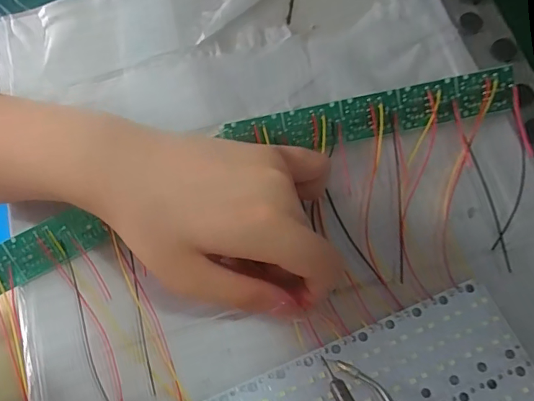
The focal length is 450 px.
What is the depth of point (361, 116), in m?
0.26
